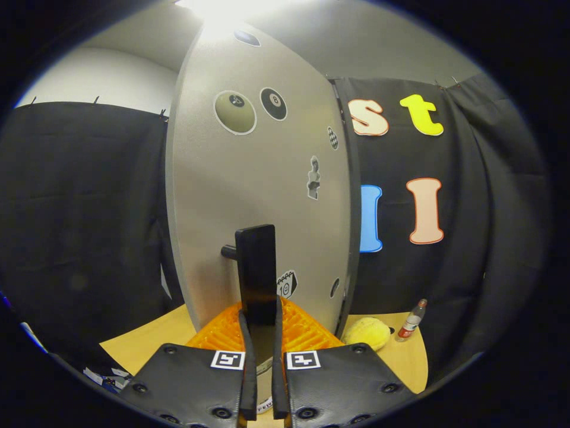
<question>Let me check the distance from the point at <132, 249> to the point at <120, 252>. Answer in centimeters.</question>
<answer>~6.1 cm</answer>
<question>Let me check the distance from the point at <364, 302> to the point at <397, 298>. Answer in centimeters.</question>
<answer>~12.5 cm</answer>
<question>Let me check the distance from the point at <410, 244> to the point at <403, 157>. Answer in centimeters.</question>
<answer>~33.0 cm</answer>
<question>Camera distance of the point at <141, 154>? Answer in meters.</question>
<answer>~0.660 m</answer>
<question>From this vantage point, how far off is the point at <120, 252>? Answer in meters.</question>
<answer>~0.567 m</answer>
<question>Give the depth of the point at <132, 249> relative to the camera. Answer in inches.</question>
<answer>~24.2 in</answer>
